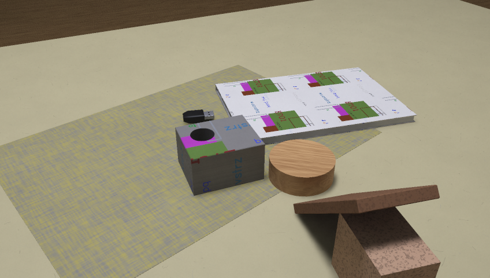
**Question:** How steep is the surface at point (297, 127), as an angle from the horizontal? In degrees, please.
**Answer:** 0 degrees

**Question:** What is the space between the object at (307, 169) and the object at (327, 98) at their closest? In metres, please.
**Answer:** 0.03m

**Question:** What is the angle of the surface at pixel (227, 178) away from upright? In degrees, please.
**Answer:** 0 degrees

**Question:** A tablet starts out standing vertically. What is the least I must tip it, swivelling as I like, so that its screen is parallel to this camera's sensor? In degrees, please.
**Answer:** 33 degrees

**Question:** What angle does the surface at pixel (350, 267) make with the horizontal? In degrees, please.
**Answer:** 90 degrees

